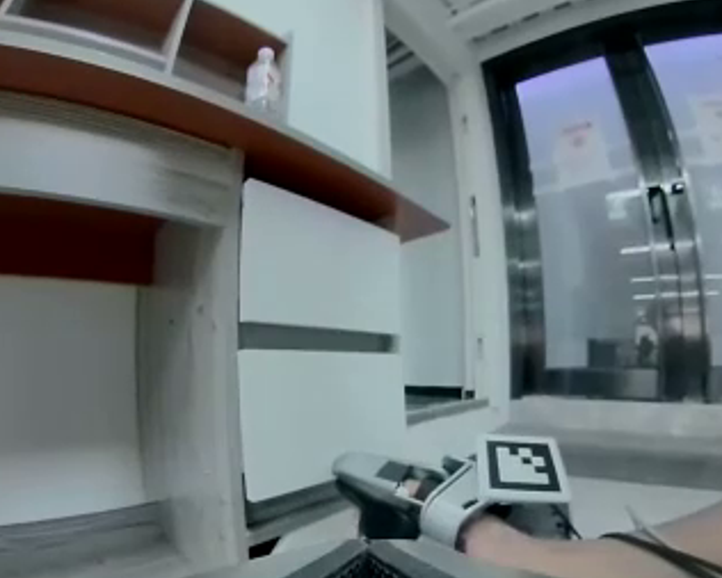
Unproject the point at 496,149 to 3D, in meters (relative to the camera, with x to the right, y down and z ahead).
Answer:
(0.817, -0.878, 2.066)

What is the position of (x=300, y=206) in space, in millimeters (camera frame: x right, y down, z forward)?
(-55, -76, 321)

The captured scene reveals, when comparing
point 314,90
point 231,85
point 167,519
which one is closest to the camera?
point 167,519

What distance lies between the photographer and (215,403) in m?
0.25

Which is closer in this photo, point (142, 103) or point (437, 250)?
point (142, 103)

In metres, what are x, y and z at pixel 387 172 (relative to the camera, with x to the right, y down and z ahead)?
(0.088, -0.400, 1.195)

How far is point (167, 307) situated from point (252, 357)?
16.7 centimetres

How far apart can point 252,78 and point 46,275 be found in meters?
0.57

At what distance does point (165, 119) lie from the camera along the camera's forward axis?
9.65 inches

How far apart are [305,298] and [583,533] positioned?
109.7 centimetres

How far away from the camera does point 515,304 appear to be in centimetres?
191.0

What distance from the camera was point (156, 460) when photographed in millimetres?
374

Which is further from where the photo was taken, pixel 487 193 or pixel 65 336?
pixel 487 193

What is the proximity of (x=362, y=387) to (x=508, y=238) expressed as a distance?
6.108ft

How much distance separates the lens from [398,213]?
0.44 meters

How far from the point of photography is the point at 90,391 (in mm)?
414

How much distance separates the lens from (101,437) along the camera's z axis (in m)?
0.41

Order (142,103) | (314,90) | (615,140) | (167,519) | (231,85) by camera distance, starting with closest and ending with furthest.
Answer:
1. (142,103)
2. (167,519)
3. (231,85)
4. (314,90)
5. (615,140)

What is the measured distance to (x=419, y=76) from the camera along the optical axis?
8.028 feet

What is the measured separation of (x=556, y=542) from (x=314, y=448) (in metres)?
0.21

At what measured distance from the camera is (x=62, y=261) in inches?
13.93

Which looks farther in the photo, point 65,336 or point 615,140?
point 615,140

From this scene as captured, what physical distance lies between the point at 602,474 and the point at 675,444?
0.38m
